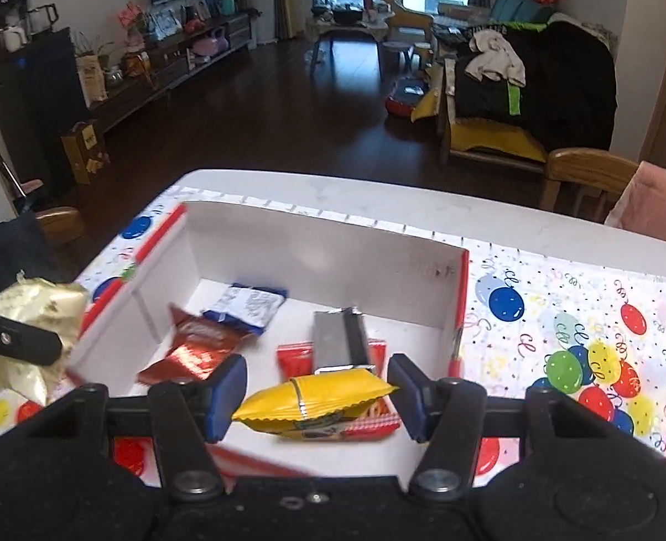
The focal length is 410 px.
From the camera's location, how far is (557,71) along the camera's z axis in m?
1.48

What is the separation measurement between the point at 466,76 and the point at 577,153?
1142 millimetres

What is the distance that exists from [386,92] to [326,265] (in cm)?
290.4

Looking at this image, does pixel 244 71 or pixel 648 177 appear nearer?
pixel 648 177

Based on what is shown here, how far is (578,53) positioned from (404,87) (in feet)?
4.72

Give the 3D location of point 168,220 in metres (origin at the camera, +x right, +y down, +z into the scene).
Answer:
(-0.159, -0.048, 0.376)

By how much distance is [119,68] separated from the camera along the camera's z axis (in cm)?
239.2

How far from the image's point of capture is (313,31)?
3000 millimetres

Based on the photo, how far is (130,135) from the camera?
8.180 feet

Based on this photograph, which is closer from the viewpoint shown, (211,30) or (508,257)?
(508,257)

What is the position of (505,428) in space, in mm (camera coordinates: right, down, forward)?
(41, 38, 87)

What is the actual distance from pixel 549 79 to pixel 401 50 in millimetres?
2393

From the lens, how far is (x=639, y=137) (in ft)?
5.44

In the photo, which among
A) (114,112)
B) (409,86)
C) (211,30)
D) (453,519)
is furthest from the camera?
(211,30)

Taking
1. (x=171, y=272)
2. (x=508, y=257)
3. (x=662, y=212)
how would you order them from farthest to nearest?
(x=662, y=212), (x=508, y=257), (x=171, y=272)

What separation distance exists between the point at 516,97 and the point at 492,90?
0.12 m

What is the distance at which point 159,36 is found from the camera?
281.2 centimetres

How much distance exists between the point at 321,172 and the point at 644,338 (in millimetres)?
1807

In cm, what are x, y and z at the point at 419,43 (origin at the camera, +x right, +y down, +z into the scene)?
(85.8, -219.7, 352.2)

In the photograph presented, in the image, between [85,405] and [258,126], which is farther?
[258,126]

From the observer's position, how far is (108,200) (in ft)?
6.27

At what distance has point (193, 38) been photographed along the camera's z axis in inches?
121.14

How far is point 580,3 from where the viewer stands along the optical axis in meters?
1.77
